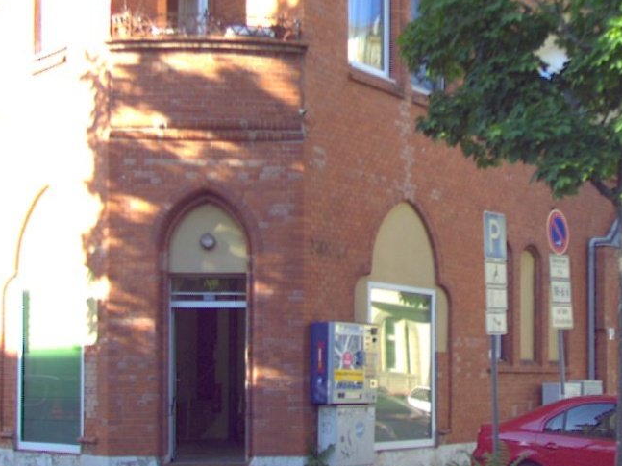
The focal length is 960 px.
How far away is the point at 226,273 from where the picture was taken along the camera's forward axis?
12.5m

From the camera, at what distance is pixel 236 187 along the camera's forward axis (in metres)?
12.3

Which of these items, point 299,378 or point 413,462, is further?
point 413,462

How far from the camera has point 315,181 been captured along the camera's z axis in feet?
41.3

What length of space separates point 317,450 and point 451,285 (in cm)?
394

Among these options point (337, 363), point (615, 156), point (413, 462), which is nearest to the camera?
point (615, 156)

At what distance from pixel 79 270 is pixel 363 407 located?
13.5 feet

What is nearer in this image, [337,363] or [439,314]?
[337,363]

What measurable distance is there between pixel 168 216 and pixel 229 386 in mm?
6740

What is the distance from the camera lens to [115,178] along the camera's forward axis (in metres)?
12.3

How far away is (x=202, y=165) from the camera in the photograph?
12.4m

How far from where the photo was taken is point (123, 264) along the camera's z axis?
12142mm

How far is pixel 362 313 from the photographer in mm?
13145

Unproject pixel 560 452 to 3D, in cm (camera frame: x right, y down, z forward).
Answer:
(282, 239, 1057)

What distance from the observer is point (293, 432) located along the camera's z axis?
11.9 metres

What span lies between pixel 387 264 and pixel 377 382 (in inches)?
74.1

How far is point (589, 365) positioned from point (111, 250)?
9959 millimetres

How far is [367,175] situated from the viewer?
13405 millimetres

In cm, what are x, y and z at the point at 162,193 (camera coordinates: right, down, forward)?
(-188, -47, 1230)

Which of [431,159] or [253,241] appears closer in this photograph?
[253,241]

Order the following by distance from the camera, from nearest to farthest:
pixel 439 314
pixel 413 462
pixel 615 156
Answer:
pixel 615 156
pixel 413 462
pixel 439 314

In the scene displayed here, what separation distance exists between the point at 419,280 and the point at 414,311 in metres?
0.48

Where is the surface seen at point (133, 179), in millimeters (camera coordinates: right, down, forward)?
(-2242, -648, 12313)
